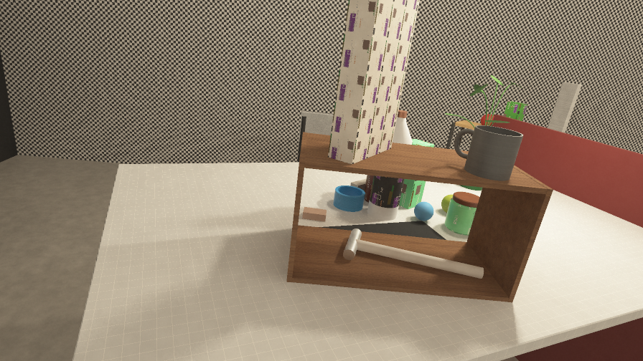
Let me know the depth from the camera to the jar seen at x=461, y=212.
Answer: roughly 1037 millimetres
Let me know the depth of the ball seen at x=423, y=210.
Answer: roughly 1084 millimetres
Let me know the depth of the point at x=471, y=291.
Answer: roughly 786 millimetres
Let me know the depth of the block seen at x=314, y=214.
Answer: roughly 1027 millimetres
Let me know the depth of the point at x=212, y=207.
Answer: roughly 1033 millimetres
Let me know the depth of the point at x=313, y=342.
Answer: roughly 614 millimetres
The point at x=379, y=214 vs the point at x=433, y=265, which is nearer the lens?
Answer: the point at x=433, y=265
